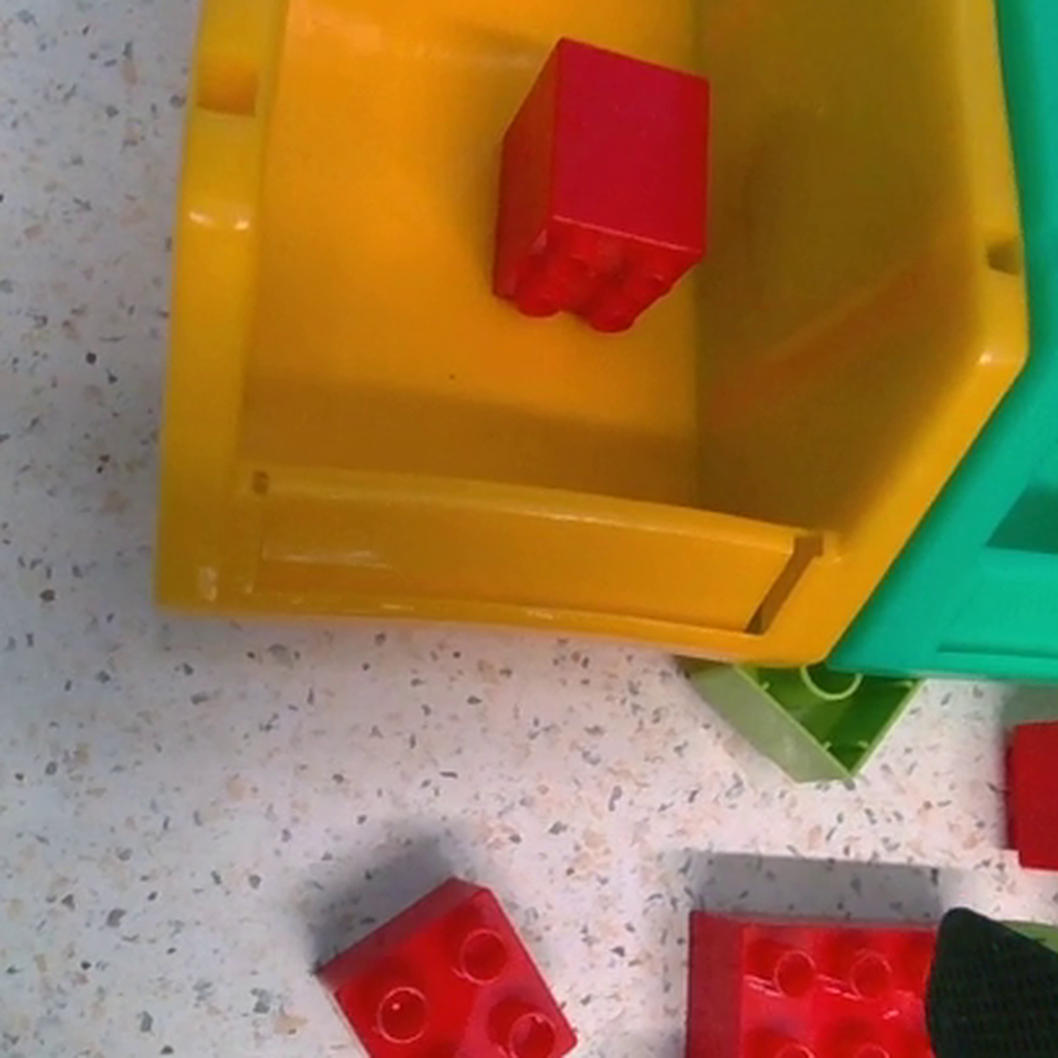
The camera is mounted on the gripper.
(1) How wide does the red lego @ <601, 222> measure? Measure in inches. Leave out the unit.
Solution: 1.6
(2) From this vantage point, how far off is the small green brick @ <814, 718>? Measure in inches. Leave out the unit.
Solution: 7.6
